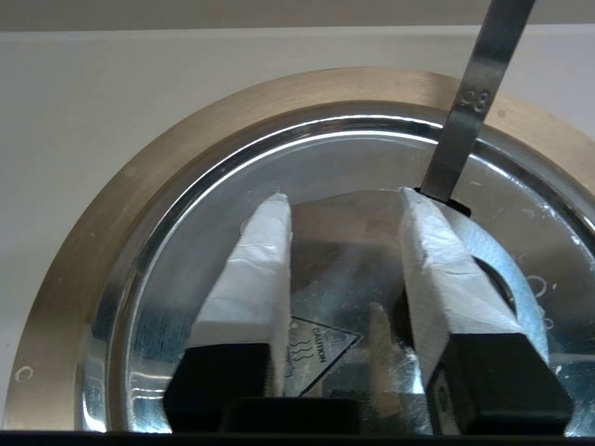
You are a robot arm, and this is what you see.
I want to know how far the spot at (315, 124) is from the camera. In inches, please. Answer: 8.6 inches
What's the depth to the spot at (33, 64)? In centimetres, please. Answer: 26.7 centimetres
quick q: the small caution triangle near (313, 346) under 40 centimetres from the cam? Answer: Yes
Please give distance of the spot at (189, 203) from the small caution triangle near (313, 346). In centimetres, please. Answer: 9.1 centimetres
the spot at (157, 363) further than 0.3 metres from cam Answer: No
